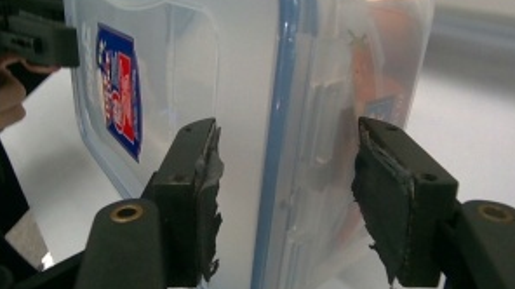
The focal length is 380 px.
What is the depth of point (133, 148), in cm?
20.7
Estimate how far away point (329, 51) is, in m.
0.09
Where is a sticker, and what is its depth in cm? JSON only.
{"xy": [117, 93], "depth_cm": 20.8}
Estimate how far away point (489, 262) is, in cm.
5.6
